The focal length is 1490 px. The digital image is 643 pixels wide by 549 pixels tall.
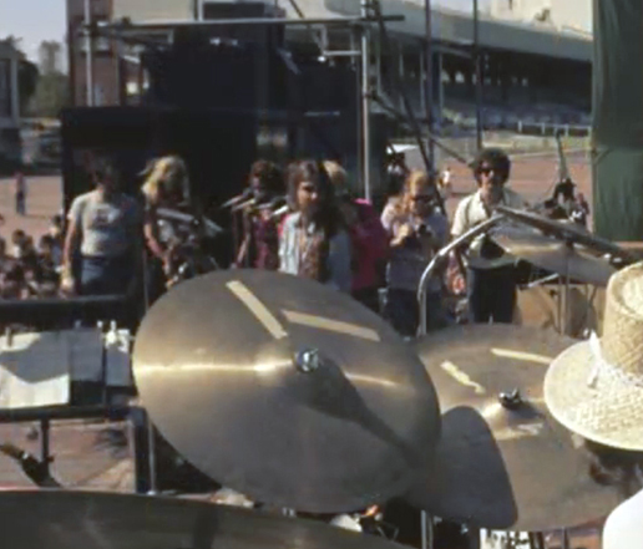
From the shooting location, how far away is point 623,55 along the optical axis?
950 cm

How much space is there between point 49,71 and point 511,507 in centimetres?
7002

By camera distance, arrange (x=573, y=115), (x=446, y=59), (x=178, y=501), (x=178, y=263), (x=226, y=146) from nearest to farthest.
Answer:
(x=178, y=501)
(x=178, y=263)
(x=226, y=146)
(x=446, y=59)
(x=573, y=115)

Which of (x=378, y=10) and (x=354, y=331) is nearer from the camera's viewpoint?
(x=354, y=331)

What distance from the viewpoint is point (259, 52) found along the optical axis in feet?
42.1

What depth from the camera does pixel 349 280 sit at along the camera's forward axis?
8.03 metres

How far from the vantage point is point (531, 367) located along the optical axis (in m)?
4.05

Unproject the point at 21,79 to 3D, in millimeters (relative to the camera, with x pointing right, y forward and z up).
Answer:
(-10370, 52186, 6785)

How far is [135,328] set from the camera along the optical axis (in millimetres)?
8549

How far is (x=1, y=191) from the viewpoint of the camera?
31.4 meters

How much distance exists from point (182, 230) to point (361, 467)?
5432mm

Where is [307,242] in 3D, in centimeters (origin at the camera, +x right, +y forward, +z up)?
(-8, 789, 17)

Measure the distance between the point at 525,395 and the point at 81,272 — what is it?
597 centimetres

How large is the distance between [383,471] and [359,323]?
1.99ft

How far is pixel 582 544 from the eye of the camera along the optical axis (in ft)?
12.9

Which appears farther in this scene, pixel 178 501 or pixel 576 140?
pixel 576 140

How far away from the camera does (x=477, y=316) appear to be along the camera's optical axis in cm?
911

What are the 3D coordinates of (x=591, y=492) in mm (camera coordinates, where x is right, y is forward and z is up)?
(651, 3599, -527)

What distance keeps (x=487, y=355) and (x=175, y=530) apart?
6.48 feet

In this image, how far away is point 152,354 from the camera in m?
3.71

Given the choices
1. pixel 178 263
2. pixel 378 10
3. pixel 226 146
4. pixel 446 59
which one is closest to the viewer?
pixel 178 263

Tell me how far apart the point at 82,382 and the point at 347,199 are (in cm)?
294

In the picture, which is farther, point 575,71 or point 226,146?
point 575,71
